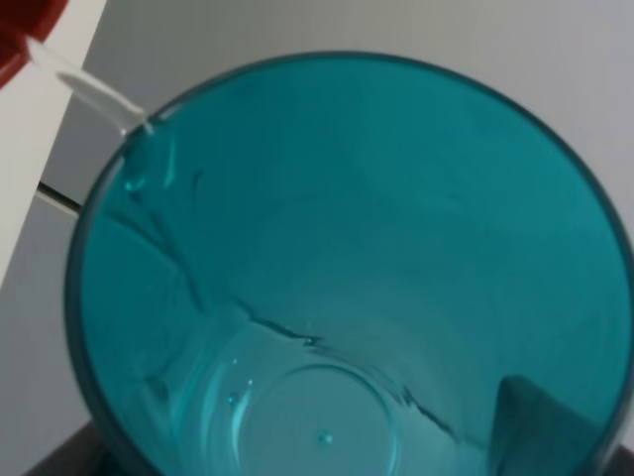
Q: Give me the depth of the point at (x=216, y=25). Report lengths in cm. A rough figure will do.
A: Depth: 34 centimetres.
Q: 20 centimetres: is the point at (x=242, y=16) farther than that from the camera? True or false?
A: True
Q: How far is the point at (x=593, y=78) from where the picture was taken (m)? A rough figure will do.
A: 0.33 metres from the camera.
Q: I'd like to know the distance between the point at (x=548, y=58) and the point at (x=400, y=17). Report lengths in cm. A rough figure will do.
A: Straight line: 8 centimetres.
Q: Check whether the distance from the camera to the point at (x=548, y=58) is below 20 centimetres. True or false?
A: False
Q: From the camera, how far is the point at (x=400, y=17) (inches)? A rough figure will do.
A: 13 inches or so.
